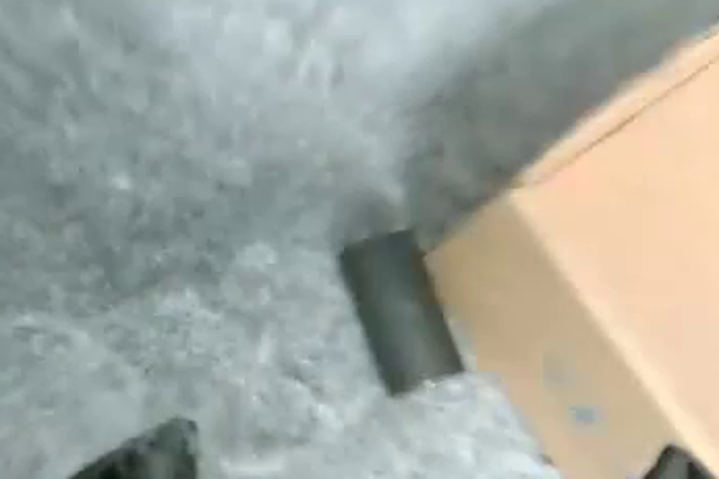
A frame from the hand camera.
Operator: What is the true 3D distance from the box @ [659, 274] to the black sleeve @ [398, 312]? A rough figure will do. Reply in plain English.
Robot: Close to 76 mm.
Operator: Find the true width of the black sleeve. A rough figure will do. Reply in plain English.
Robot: My estimate is 18 mm.
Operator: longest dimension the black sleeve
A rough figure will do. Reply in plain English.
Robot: Probably 33 mm.
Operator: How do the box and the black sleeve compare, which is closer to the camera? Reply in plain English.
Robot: the black sleeve
